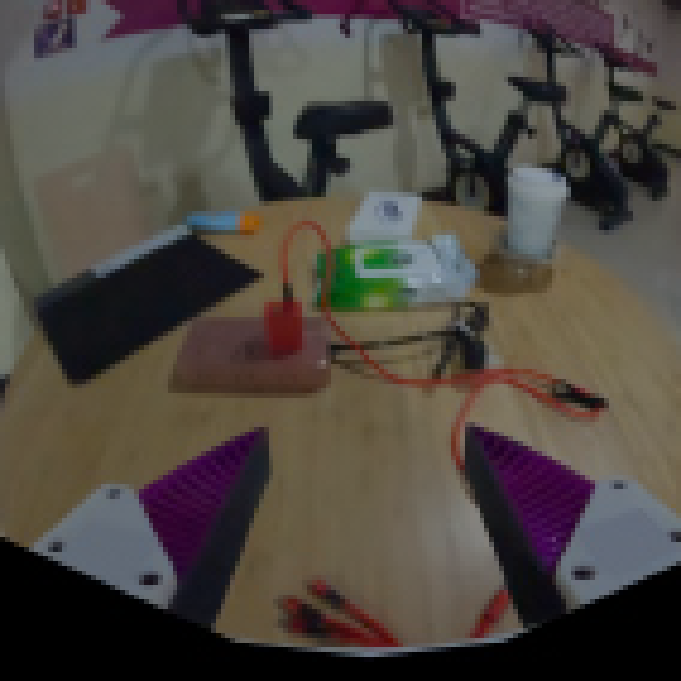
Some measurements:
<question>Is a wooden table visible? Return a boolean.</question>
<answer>True</answer>
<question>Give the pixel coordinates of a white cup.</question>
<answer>[534, 203]</answer>
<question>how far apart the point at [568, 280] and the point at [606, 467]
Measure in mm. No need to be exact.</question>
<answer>344 mm.</answer>
